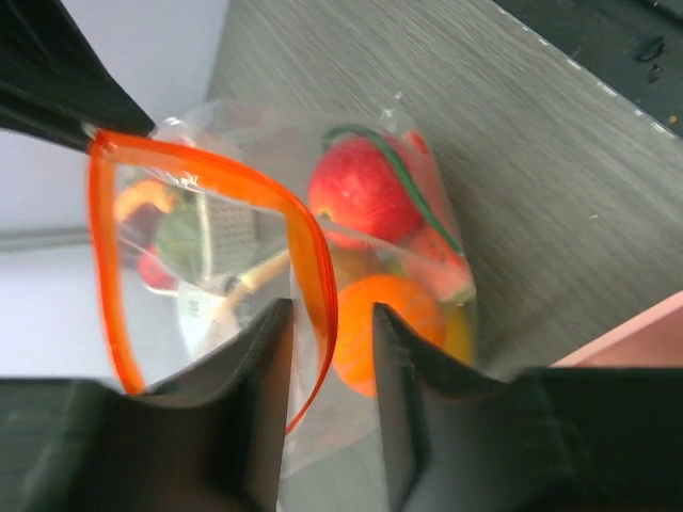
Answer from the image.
1. Tell me: point (x=50, y=158) or point (x=518, y=272), which is nearer the camera?
point (x=518, y=272)
2. Of point (x=590, y=140) and point (x=188, y=376), which has the smaller depth?
point (x=188, y=376)
3. How far into the scene is point (x=577, y=202), counting from the camera, in centimetres? Roughly is fine.
27
4. What's the depth to point (x=479, y=130), in centimetres? Roughly is fine.
31
5. Estimate the camera's range to point (x=131, y=73). Give it in centimetres. Roughly is fine.
62
